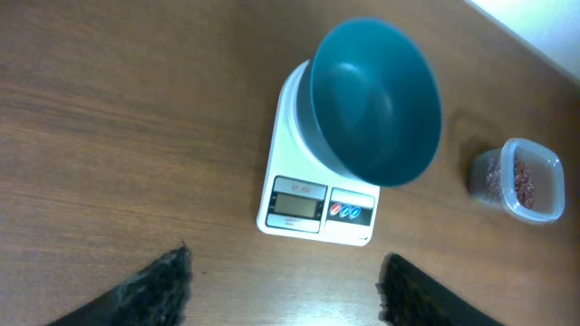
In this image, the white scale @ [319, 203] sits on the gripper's right.
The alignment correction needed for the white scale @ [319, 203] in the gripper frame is 3.4 cm right and 11.8 cm down.
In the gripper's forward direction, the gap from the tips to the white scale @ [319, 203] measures 21.3 cm.
